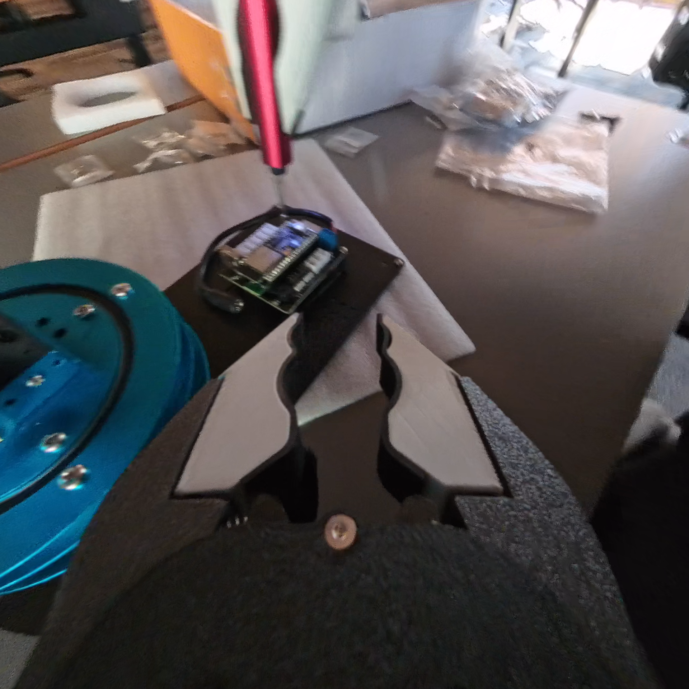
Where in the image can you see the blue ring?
[149, 335]

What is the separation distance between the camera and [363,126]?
36.3 centimetres

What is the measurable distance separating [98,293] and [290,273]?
3.90 inches

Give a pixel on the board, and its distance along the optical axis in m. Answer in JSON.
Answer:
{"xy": [283, 261], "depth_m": 0.182}

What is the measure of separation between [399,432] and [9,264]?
34.5 centimetres

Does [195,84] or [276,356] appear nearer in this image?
[276,356]

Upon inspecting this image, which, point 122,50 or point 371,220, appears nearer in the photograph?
point 371,220

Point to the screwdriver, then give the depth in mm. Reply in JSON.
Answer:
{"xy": [266, 97], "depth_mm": 151}

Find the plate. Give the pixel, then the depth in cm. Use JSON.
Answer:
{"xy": [373, 276], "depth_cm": 21.7}

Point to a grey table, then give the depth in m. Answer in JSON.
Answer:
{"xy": [522, 298], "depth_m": 0.223}

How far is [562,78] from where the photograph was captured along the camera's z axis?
1852 millimetres

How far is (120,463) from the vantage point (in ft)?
0.29

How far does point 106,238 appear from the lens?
25.0 centimetres

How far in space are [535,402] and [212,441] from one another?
187mm

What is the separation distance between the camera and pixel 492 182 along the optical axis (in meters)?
0.30

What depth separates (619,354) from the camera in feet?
0.65

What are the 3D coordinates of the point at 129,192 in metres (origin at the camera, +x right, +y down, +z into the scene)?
(-0.211, -0.149, 0.283)

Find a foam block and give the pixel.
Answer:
(104,101)

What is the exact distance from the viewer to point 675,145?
0.34 meters

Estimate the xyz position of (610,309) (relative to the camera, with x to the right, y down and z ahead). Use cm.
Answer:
(20.0, -2.7, 21.8)

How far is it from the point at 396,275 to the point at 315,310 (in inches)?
2.67

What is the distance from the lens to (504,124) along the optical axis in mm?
347

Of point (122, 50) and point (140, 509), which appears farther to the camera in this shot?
point (122, 50)
